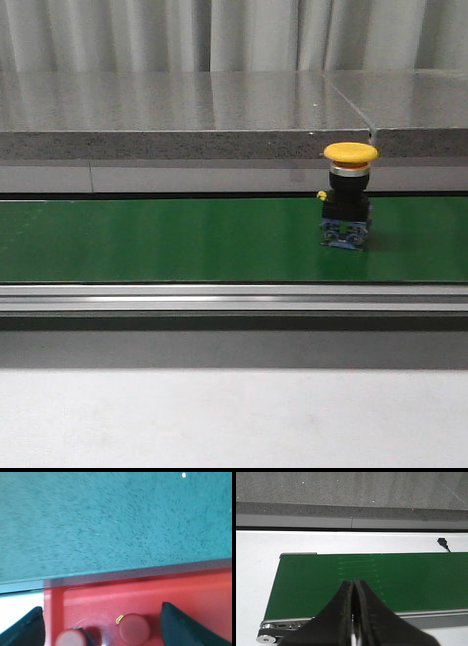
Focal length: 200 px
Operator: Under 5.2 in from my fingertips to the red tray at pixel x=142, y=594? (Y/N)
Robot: N.
